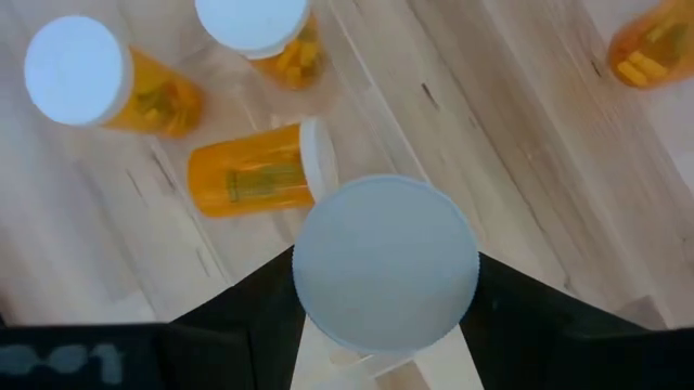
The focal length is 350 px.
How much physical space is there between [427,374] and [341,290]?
148 mm

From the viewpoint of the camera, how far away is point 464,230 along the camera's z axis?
3.36 inches

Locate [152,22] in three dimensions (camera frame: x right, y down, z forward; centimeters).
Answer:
(-12.2, -10.9, 21.4)

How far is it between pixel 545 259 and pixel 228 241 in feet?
0.603

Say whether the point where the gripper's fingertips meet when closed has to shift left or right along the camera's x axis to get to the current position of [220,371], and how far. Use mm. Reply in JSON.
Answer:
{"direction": "left", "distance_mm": 28}

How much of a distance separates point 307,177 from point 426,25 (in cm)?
11.4

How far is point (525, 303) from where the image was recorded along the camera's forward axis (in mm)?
68

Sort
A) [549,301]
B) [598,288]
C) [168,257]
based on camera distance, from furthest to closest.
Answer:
[168,257] → [598,288] → [549,301]

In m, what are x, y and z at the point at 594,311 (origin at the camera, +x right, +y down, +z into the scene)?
(0.046, 0.021, 0.065)

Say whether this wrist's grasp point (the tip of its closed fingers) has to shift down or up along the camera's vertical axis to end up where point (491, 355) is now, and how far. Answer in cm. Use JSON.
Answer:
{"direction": "down", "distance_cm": 1.8}

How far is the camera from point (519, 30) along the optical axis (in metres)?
0.191

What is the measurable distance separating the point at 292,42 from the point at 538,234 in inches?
6.39

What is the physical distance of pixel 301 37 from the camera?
0.158m

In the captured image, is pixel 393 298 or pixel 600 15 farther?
pixel 600 15

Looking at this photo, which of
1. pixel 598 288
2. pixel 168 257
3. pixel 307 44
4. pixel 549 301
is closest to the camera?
pixel 549 301

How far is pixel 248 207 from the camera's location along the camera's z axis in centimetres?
17.6

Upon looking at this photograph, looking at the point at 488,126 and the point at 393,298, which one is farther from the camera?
the point at 488,126

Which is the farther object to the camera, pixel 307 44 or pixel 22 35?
pixel 22 35

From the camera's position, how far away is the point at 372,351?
3.45 inches

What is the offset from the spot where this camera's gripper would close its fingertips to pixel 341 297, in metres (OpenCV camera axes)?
(-0.012, 0.005, -0.023)

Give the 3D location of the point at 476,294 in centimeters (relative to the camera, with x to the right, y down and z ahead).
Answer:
(3.1, 2.4, 8.6)

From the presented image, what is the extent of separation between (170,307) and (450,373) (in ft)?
0.572

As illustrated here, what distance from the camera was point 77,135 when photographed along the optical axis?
0.222m

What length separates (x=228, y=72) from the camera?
0.688 feet

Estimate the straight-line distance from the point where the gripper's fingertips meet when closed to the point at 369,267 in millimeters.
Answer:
24

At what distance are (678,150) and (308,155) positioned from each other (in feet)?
0.641

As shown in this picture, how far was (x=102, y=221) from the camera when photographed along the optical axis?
222 mm
